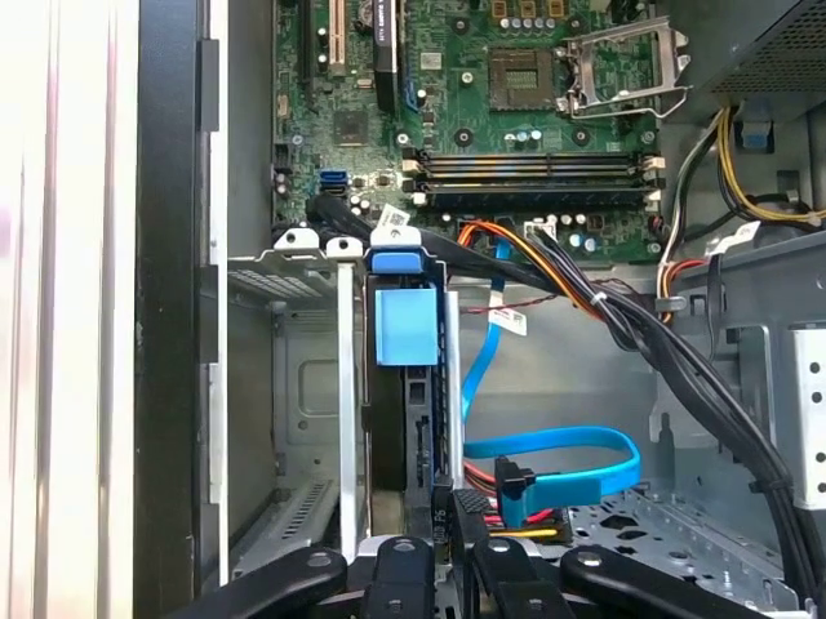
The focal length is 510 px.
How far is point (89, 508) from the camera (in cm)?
32.2
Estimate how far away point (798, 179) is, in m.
0.335
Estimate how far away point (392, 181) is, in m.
0.320
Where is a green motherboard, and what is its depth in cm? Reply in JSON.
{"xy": [483, 80], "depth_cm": 32.6}
